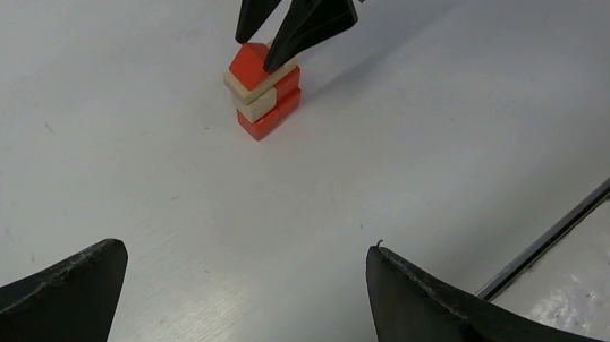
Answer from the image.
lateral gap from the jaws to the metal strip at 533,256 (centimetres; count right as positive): 26
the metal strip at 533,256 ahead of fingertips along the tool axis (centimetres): 14
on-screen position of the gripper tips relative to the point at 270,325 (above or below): above
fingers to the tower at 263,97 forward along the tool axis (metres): 0.24
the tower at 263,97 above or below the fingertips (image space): above
